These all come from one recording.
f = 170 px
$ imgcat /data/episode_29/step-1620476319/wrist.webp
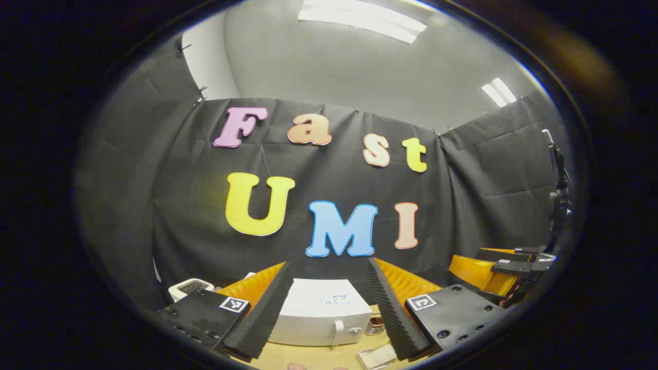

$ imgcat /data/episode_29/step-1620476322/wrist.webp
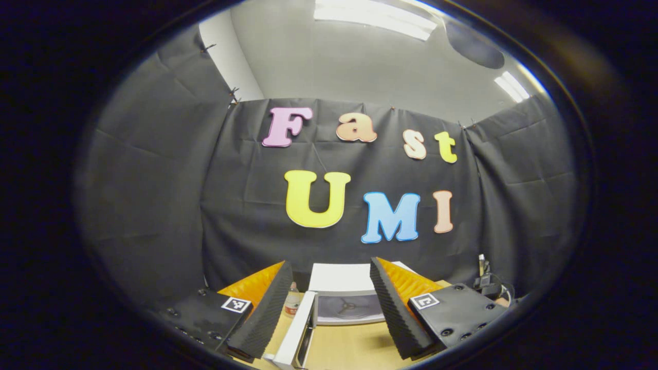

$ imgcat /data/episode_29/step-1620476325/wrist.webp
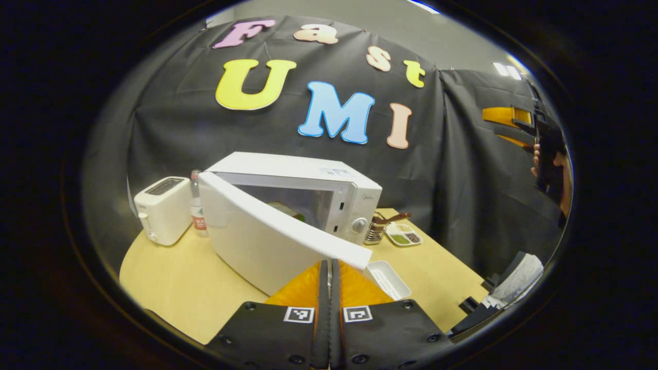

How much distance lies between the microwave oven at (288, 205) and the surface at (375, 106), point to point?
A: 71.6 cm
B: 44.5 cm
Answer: A
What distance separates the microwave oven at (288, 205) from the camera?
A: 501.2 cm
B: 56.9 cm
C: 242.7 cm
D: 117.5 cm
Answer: B
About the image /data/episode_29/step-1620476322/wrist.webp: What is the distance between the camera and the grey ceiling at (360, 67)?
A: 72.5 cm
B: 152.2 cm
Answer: B
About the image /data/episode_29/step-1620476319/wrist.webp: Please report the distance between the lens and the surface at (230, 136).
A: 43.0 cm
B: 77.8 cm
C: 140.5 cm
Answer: B
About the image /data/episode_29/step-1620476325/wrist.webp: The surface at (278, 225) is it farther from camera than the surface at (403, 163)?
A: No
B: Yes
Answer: A
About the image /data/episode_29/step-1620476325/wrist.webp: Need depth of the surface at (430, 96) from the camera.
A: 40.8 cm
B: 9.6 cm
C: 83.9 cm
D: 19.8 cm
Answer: C
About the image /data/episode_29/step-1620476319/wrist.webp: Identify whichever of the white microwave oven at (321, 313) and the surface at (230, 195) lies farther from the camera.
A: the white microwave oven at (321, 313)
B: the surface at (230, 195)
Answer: B
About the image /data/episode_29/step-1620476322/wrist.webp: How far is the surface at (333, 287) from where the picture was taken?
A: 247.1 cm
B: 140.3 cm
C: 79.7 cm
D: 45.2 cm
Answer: D
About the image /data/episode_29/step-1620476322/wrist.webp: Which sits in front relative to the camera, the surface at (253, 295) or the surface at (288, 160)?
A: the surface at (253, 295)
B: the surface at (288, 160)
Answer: A
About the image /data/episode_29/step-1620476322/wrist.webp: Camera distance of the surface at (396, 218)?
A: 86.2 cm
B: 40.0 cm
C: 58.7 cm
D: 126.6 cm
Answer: A
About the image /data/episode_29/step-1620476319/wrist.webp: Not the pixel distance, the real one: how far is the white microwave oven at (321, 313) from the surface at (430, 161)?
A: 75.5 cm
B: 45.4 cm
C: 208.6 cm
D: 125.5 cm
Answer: D
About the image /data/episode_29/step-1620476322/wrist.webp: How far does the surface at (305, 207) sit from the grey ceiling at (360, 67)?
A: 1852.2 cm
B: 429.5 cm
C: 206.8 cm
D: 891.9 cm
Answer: C
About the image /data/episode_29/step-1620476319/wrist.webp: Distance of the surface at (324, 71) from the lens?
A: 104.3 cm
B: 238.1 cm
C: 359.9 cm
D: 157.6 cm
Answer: D
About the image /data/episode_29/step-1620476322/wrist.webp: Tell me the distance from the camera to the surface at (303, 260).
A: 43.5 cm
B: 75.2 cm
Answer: B
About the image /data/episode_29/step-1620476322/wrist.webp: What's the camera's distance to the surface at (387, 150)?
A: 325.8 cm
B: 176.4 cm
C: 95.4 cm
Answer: C
